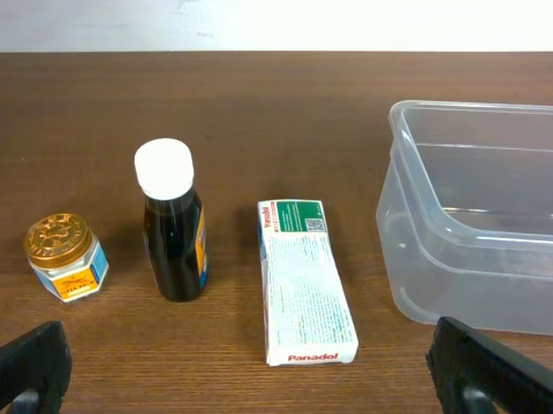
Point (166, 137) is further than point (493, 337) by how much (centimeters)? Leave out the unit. 14.8
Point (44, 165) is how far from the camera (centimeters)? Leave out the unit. 35.7
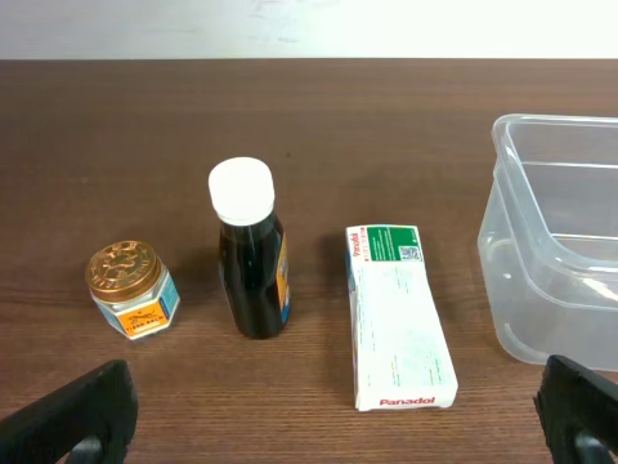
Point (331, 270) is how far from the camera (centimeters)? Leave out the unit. 30.4
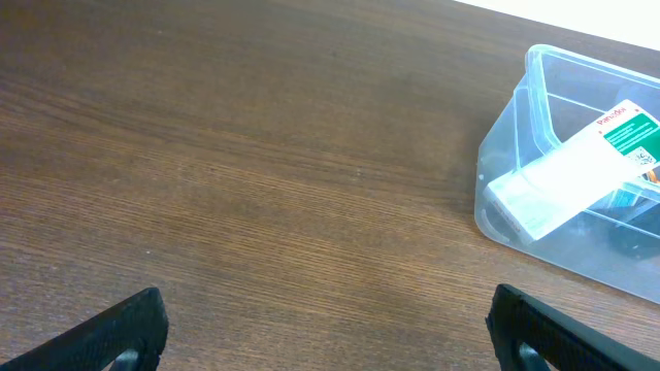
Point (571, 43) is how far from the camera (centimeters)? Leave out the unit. 50.5
